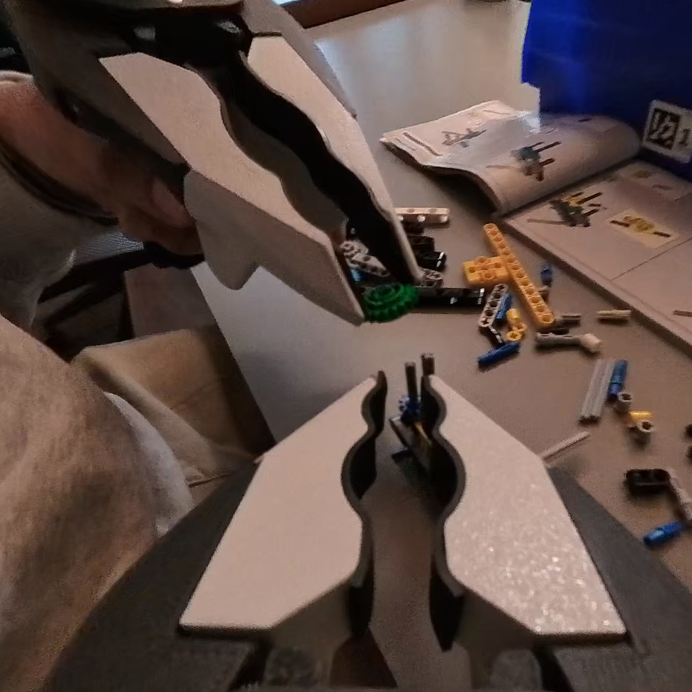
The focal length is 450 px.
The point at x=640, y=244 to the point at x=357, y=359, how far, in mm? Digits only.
191
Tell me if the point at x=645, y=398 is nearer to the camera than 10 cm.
No.
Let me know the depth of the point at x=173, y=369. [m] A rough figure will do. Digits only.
0.34
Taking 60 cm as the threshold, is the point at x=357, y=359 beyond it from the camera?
No.
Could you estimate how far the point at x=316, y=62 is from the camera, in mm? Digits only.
191
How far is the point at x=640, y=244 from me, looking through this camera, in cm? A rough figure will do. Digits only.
27
